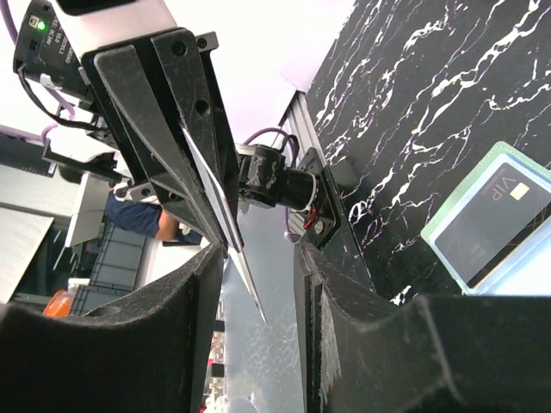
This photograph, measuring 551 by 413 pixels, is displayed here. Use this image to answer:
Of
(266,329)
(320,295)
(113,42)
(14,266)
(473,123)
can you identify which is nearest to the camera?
(320,295)

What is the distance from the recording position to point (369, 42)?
1.697 feet

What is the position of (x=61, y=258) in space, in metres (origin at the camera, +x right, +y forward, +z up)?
(-1.935, 3.025, -0.441)

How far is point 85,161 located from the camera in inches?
19.52

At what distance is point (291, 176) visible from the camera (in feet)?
1.659

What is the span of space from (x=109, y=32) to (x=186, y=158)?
7.8 cm

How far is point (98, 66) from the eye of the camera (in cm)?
16.9

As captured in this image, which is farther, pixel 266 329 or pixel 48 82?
pixel 266 329

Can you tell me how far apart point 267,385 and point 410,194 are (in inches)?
15.06

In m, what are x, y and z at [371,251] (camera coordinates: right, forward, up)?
(0.109, 0.387, -0.048)

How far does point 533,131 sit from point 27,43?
0.359 metres

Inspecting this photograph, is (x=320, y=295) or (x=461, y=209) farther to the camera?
(x=461, y=209)

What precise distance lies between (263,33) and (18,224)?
3310 mm

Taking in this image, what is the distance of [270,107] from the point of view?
752 mm

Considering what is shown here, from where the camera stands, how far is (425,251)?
31.5 cm

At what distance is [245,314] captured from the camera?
71.3 centimetres

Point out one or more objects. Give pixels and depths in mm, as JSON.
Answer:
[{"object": "dark credit card", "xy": [504, 222], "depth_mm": 241}]

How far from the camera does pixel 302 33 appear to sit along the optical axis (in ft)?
2.131
